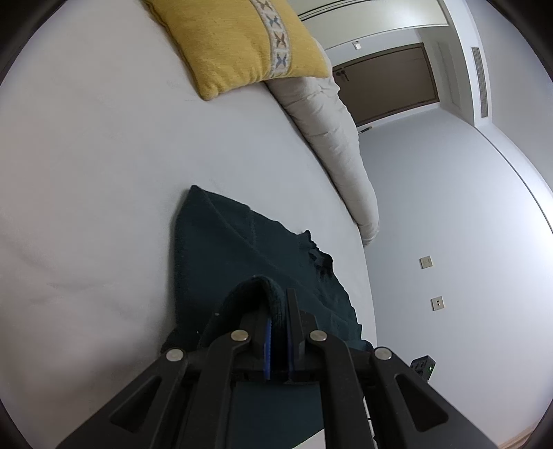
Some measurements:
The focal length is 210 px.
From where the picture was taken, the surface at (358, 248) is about 769 millimeters away.
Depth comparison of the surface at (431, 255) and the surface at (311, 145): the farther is the surface at (431, 255).
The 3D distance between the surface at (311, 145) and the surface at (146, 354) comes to 688 millimeters.
